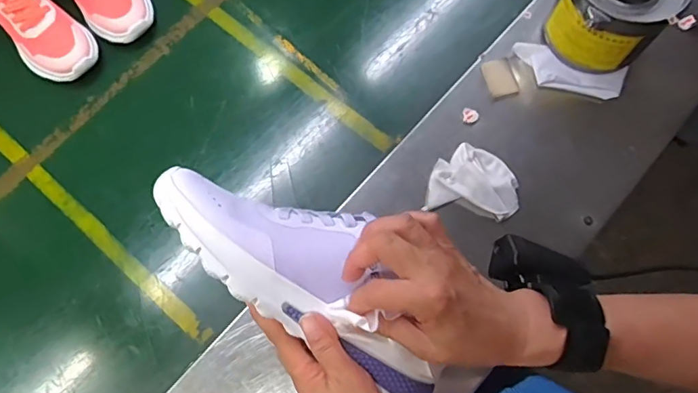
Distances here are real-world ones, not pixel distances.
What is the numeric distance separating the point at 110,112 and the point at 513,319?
24.86 inches

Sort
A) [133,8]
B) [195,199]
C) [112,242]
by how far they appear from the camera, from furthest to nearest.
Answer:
[133,8] → [112,242] → [195,199]

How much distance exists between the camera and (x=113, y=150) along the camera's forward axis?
2.300ft

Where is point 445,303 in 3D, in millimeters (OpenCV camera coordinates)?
(58, 65, 304)

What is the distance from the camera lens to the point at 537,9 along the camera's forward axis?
746mm

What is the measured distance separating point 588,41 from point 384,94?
27.1cm

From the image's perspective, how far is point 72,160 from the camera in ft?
2.274

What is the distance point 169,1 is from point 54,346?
1.732 ft

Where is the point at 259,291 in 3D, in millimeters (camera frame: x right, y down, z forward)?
(-63, 67, 346)

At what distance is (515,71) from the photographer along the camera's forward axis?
0.721m

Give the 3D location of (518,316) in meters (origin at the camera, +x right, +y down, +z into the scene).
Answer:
(0.110, 0.079, 0.330)

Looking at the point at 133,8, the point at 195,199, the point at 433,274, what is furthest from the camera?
the point at 133,8

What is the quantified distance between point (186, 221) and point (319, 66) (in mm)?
460

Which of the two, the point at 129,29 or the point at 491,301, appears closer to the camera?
the point at 491,301

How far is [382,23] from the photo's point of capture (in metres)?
0.778

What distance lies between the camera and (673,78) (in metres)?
0.726

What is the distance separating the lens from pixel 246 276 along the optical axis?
344 mm

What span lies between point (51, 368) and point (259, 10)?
1.914 feet

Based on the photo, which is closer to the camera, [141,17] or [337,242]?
[337,242]

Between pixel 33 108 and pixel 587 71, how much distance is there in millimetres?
785

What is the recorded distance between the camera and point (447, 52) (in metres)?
0.775

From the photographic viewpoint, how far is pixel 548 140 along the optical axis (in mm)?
689
